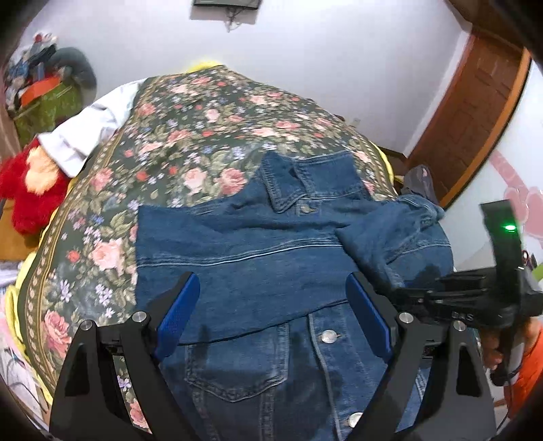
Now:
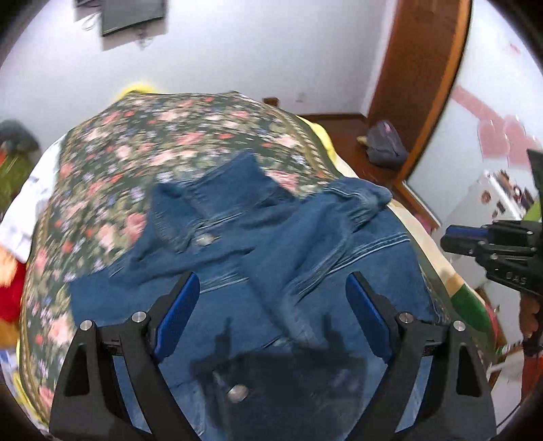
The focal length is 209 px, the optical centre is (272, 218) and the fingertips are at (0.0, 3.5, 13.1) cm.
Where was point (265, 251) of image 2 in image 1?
[361, 228]
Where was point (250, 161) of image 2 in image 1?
[349, 160]
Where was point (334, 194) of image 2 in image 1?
[406, 203]
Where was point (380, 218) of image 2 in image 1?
[434, 228]
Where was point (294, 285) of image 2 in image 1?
[386, 252]
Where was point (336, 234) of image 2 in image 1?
[408, 228]
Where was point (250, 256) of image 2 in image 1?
[347, 229]
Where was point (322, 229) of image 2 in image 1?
[399, 223]
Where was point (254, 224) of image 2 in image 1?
[344, 208]
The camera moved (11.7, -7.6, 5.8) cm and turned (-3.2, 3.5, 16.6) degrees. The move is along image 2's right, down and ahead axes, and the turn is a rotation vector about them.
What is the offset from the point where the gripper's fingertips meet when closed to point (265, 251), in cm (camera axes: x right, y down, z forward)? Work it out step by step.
In image 1: (361, 228)
Lens distortion: too large to triangulate
Depth ≈ 23.6 cm
Right of the camera = (x − centre x) × depth ÷ focal length = (265 − 272) × 23.6 ÷ 209 = -0.8 cm
Down from the camera = (y − centre y) × depth ÷ focal length = (251 − 218) × 23.6 ÷ 209 = 3.7 cm
Offset = (right, down, depth) − fingertips = (-0.8, 3.7, 23.6) − (0.0, 3.5, 13.1) = (-0.8, 0.2, 10.5) cm
Between the fingers? no
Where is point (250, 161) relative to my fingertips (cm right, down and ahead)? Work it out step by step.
In image 1: (349, 160)
Lens distortion: too large to triangulate
Depth ≈ 30.6 cm
Right of the camera ≈ -3.4 cm
Down from the camera ≈ -8.5 cm
Offset = (right, down, depth) − fingertips = (-3.4, -8.5, 30.6) − (0.0, 3.5, 13.1) = (-3.4, -12.0, 17.5) cm
Between the fingers? no
